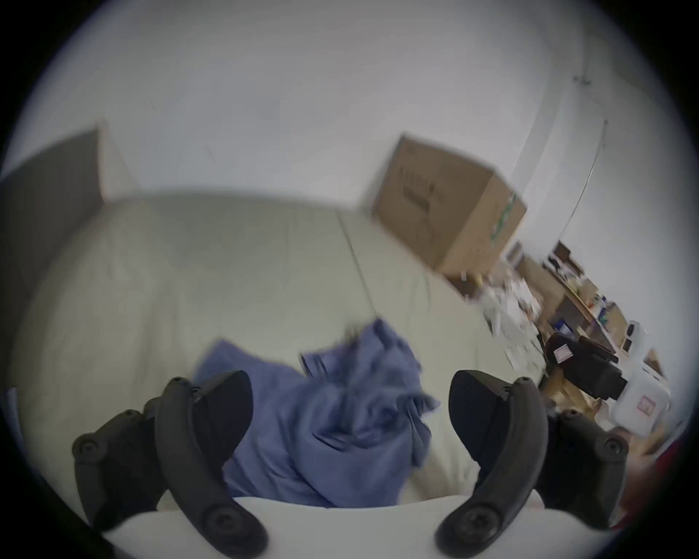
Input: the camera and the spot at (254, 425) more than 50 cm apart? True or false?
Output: False.
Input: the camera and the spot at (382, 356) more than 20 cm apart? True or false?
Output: True.
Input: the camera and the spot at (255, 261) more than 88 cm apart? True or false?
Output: False.
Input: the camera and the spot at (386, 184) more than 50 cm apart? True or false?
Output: True.
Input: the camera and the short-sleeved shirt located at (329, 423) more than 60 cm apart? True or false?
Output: False.
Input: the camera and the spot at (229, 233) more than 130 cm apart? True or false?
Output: False.
